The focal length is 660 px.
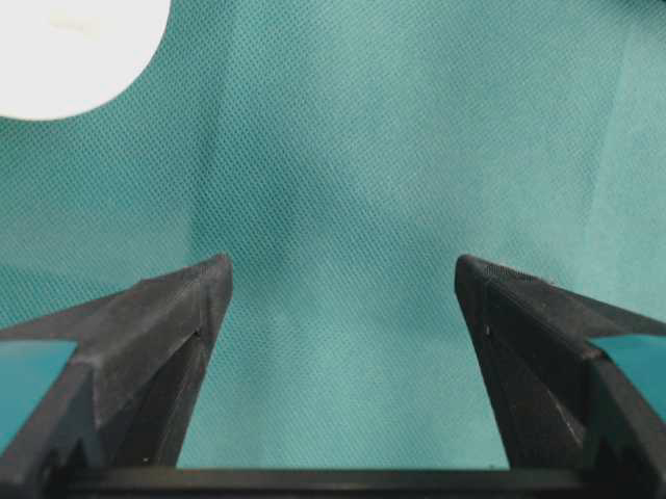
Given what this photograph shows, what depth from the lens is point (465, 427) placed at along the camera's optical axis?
0.710ft

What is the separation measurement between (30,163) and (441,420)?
150 millimetres

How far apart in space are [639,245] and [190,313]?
0.155 meters

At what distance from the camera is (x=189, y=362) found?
0.139 meters

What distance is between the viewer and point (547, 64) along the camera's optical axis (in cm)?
20.7

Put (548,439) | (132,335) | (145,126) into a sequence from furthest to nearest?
(145,126) → (548,439) → (132,335)

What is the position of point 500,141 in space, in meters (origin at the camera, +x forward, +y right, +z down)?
(0.208, 0.056, -0.033)

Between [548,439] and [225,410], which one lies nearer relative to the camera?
[548,439]

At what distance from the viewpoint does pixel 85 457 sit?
0.087 metres

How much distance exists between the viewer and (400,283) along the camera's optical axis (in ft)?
0.686

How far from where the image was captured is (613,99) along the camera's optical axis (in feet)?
0.688

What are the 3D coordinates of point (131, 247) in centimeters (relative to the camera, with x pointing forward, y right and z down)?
(20.0, -5.7, 0.1)

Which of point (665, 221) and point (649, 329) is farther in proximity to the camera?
point (665, 221)

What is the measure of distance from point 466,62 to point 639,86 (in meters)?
0.057

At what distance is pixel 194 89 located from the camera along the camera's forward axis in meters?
0.197

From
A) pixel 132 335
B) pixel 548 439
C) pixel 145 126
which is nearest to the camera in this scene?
pixel 132 335

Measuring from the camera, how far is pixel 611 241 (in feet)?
0.704

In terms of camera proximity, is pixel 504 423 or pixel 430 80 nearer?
pixel 504 423

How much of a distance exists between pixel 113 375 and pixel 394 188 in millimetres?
128

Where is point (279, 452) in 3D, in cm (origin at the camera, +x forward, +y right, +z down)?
(21.1, -1.3, 6.6)

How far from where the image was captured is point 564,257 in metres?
0.213

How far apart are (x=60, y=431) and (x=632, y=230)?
19.1 cm

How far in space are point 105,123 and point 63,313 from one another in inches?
3.84
